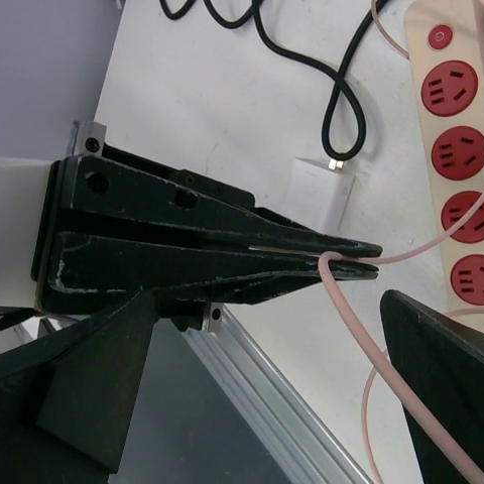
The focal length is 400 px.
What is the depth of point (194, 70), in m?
0.466
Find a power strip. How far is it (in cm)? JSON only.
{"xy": [446, 35], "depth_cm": 26.4}
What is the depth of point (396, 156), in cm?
33.0
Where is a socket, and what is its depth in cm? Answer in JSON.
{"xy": [461, 150], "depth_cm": 26.8}
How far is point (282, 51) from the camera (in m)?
0.378
